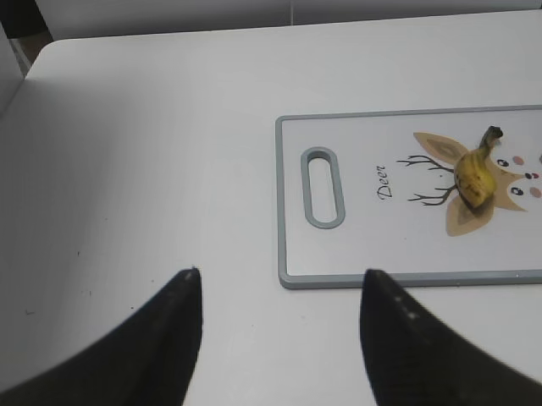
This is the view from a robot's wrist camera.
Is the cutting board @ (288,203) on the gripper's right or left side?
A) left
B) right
B
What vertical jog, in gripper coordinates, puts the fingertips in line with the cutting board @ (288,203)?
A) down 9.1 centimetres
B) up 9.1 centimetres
A
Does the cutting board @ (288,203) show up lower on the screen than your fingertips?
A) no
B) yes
A
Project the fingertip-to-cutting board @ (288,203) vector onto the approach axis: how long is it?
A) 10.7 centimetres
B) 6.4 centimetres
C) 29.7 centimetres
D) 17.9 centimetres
C
